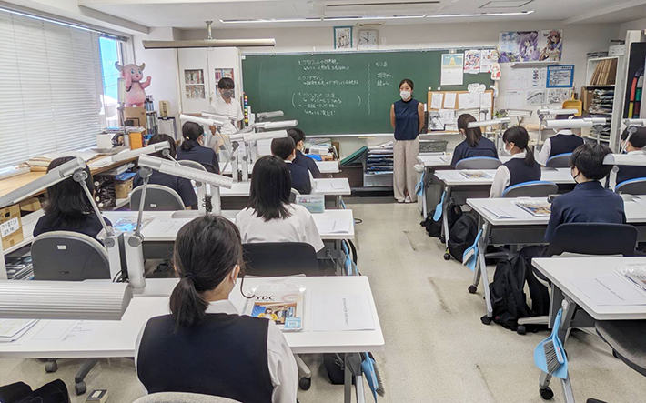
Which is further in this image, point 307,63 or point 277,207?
point 307,63

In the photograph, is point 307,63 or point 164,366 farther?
point 307,63

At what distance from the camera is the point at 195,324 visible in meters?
1.21

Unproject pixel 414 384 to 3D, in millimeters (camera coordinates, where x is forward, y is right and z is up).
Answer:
(2572, 468, -936)

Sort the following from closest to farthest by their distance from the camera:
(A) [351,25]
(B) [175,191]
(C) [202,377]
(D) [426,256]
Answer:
(C) [202,377]
(B) [175,191]
(D) [426,256]
(A) [351,25]

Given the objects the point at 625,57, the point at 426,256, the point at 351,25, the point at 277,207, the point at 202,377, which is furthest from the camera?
the point at 351,25

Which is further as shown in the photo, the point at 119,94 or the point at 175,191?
the point at 119,94

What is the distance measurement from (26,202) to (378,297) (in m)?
2.84

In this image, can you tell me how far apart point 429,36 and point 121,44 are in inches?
164

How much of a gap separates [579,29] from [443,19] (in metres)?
2.03

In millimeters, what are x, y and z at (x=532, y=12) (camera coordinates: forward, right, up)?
(6000, 2505, 2260)

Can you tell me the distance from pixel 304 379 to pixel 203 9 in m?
4.06

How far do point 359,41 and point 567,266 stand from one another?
5.39 meters

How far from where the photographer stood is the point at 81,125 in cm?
567

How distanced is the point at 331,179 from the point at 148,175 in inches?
98.7

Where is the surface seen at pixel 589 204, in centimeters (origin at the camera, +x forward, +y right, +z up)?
(267, 141, -1)

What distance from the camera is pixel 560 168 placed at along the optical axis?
4.82 meters

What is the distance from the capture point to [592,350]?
285 cm

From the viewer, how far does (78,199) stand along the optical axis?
2.48 meters

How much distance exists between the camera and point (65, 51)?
5301 mm

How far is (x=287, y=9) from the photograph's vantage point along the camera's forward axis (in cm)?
532

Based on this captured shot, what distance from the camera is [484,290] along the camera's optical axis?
3.42m

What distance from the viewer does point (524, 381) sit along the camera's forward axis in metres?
2.57
